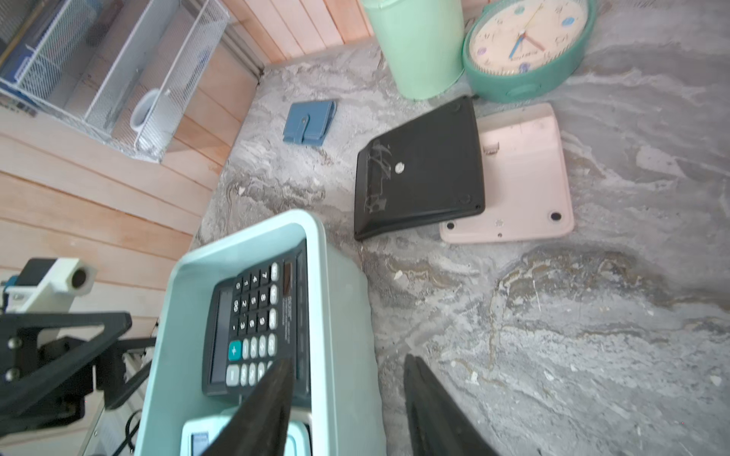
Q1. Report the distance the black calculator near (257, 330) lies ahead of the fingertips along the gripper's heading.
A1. 13 cm

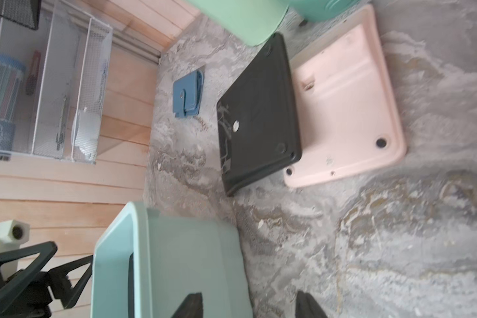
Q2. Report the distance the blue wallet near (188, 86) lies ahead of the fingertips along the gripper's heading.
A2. 42 cm

